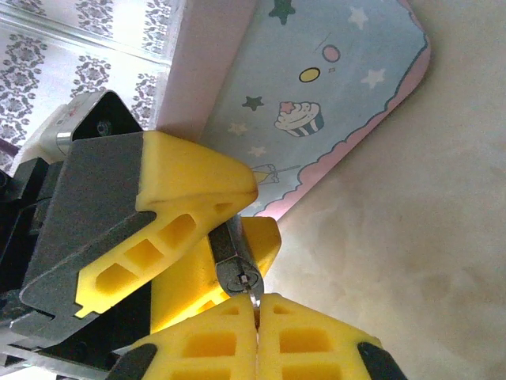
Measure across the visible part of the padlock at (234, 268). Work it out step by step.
True span ≈ 1.2 cm
Edge pixels: (217, 275), (254, 262)
Apparent span = √((254 - 217)² + (275 - 262)²) = 39 px
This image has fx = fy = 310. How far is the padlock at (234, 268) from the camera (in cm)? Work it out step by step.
Depth = focal length × true span / apparent span = 310 × 1.2 / 39 = 9.5 cm
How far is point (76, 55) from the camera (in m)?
0.722
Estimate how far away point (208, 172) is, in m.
0.096
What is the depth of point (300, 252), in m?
0.152
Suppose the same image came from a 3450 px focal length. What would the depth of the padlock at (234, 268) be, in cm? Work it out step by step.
Depth = focal length × true span / apparent span = 3450 × 1.2 / 39 = 106.2 cm
